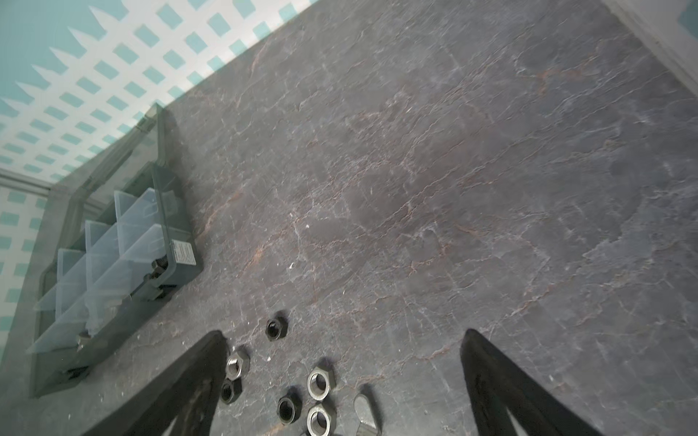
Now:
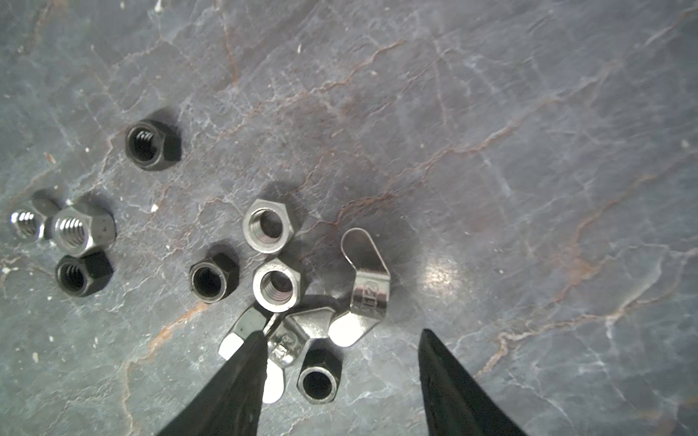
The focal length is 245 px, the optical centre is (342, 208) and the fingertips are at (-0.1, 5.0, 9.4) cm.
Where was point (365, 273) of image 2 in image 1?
[364, 426]
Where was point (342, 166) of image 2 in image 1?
[359, 354]
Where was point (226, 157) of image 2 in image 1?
[305, 338]
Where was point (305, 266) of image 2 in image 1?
[336, 412]
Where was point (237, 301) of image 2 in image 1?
[298, 427]
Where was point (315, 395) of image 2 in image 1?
out of view
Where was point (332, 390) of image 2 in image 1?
out of view
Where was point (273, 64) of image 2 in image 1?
[332, 297]
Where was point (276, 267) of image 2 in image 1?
[320, 409]
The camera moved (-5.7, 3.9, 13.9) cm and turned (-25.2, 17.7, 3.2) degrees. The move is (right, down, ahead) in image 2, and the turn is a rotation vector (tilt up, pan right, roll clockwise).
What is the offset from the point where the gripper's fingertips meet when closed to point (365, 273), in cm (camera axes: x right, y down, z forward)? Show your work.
Match in image 1: (364, 426)
Lens distortion: small
With the camera's turn undone = (364, 426) rotated by (25.2, -17.7, -3.2) degrees = (297, 282)
Parallax in x = 297 - 365 = -68 px
Pixels from centre = 297 - 342 = -45 px
Depth = (focal length × move right - pixels from centre × move ahead) / parallax = (245 × (-5.7) - (-45) × 13.9) / (-68) = (-1396.5 - (-625.5)) / (-68) = -771 / (-68) = 11.3 cm
Right of the camera ≈ 1.0 cm
Down from the camera ≈ 2.8 cm
From the fingertips = (right, down, depth) - fingertips = (1.0, 2.8, 11.3) - (-0.1, 5.0, 9.4) = (1.1, -2.2, 1.9) cm
If I closed now, would that point be between the fingertips? no
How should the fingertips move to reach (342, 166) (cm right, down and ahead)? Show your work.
Match in image 1: (359, 354)
Lens distortion: small, but non-square pixels can throw off triangulation
Depth ≈ 11.9 cm
Right of the camera = (x - centre x) × depth / focal length = (342 - 342) × 11.9 / 245 = 0.0 cm
Down from the camera = (y - centre y) × depth / focal length = (166 - 208) × 11.9 / 245 = -2.0 cm
From the fingertips = (right, down, depth) - fingertips = (0.0, -2.0, 11.9) - (-0.1, 5.0, 9.4) = (0.1, -7.0, 2.5) cm
If I closed now, would that point be between the fingertips? no
